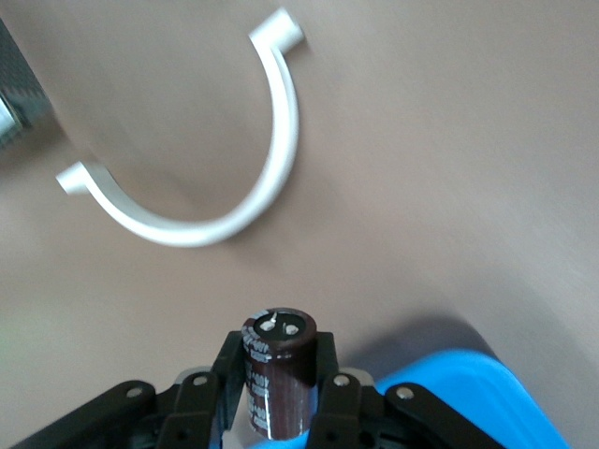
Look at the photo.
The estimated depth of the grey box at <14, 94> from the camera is 24.8 cm.
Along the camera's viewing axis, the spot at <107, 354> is 32.0 cm out.
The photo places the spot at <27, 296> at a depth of 32.4 cm.
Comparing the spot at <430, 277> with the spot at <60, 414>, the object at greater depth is the spot at <60, 414>.
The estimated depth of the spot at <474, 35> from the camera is 20.4 cm.
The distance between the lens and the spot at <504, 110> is 21.0 cm.
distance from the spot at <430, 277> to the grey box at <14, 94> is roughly 31.1 cm
